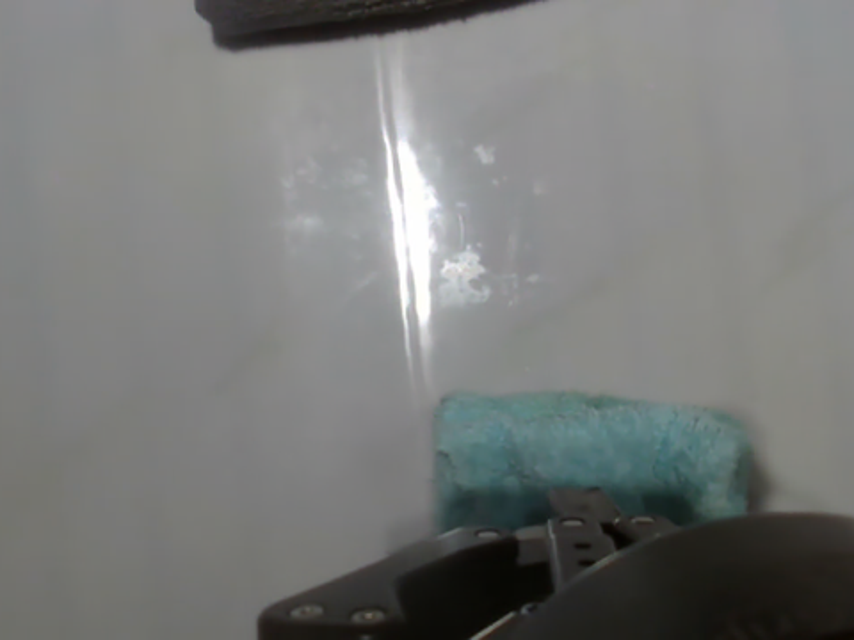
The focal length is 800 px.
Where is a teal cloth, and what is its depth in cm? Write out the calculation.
Position in the image: (525, 443)
Opposite edges: (436, 462), (751, 455)
Span in pixels = √((751 - 436)² + (462 - 455)²) = 315 px
Actual span ≈ 12.9 cm
Depth = focal length · actual span / span in pixels = 800 · 12.9 / 315 = 32.8 cm
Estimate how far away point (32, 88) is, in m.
0.37
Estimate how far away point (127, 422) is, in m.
0.37
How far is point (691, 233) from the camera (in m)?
0.37
